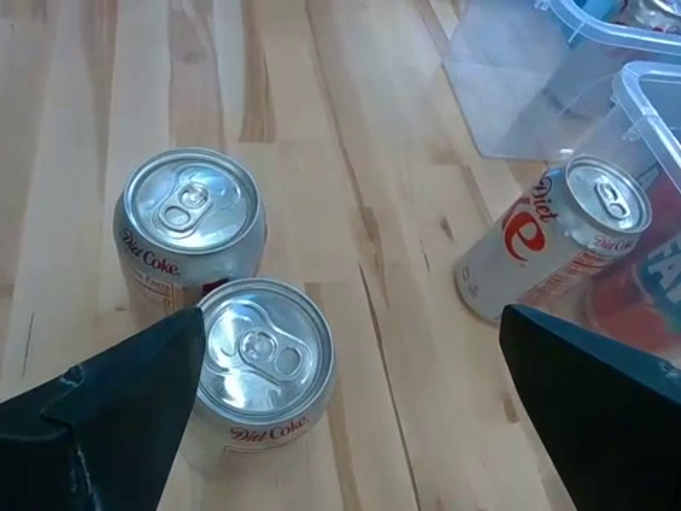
The bin wall at pixel 664,290 — depth? Give it in metres. No need to be exact. Leave out the unit.
0.30

Pixel 600,196 is how far from the camera? Give it in metres. No need to be exact. Leave out the unit.
0.26

Which is closer to the camera if you compare pixel 661,132 and pixel 416,317?
pixel 661,132

Measure how far the bin wall at pixel 664,290 and pixel 659,418 are from each other. Give it in metres. No need to be exact. Leave out the unit.
0.29

How far from pixel 98,33 is pixel 439,179? Give it in metres. No need to be exact. Leave out the unit.
0.33

Depth estimate for pixel 439,179, please. Give it in metres. No need to be exact. Leave out the unit.
0.42

Compared with pixel 352,125, is pixel 659,418 closer to the camera? Answer yes or no.
yes

Compute the depth of pixel 98,33 in camera coordinates. Give it in metres. No need to be exact. Leave out the unit.
0.39

